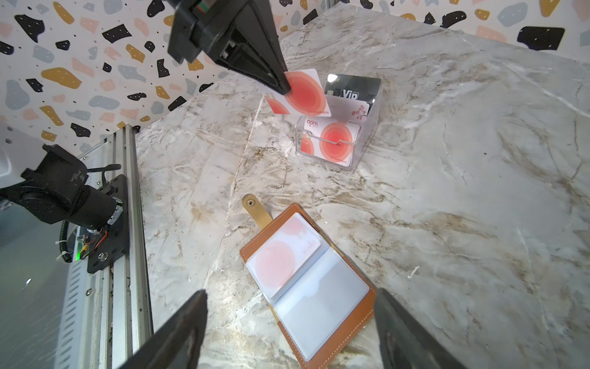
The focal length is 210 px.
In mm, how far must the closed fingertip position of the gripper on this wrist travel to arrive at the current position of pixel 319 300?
155

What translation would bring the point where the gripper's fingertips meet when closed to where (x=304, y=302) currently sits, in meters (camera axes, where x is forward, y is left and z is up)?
(0.136, -0.017, -0.075)

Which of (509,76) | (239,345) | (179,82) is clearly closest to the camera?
(239,345)

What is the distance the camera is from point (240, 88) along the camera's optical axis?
1.735ft

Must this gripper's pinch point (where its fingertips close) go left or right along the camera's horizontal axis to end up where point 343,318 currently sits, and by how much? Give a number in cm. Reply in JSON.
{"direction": "right", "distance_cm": 5.6}

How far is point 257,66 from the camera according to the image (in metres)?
0.213

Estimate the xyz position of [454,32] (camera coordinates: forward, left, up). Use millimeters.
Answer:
(411, -326, 279)

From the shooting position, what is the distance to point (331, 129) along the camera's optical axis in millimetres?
309

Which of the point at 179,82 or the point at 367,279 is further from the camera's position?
the point at 179,82

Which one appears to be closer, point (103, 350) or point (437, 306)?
point (437, 306)

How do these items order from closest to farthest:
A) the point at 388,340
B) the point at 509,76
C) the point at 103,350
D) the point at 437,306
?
1. the point at 388,340
2. the point at 437,306
3. the point at 103,350
4. the point at 509,76

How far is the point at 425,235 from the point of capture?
9.47 inches

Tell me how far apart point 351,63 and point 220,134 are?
0.323 meters

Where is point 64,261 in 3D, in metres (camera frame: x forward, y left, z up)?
(0.380, 0.416, -0.137)

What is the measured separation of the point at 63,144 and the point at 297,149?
65.6 cm

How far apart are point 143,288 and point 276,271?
0.214m

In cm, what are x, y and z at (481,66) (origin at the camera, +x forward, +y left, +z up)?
(34.7, -32.1, 18.2)

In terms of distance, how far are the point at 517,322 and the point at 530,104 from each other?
0.905ft

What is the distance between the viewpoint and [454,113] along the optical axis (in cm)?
31.5

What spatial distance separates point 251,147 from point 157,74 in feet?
1.302

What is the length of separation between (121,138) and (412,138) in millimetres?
695

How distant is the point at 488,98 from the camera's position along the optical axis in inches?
12.28

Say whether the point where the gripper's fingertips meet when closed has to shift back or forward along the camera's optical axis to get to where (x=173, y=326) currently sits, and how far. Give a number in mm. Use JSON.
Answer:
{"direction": "back", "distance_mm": 24}

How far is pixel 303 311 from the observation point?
22.7cm

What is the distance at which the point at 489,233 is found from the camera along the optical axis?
0.736 ft

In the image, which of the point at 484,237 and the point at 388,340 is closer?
the point at 388,340

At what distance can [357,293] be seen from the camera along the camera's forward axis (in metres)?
0.222
